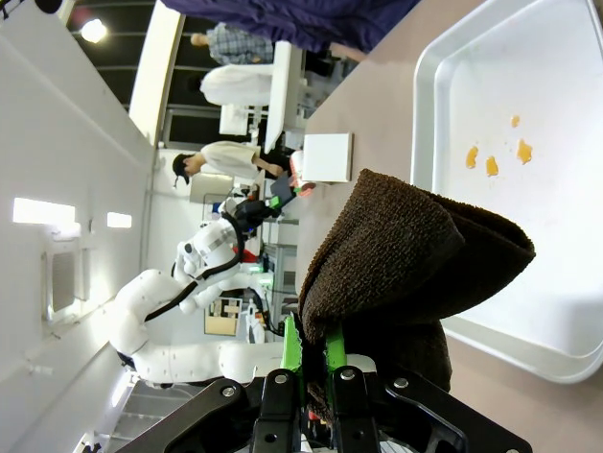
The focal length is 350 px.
I'm trying to figure out if the surface at x=72, y=274 or the surface at x=421, y=275 is closer to the camera. Which? -> surface at x=421, y=275
Could you estimate how far the surface at x=371, y=76 is from the camera, in metres? -> 0.66
How far back from the lens is the surface at x=159, y=41, in metres? -> 4.62
What's the as-the-crow-flies distance from the surface at x=58, y=304 to the surface at x=421, y=275, in metres? -> 3.40
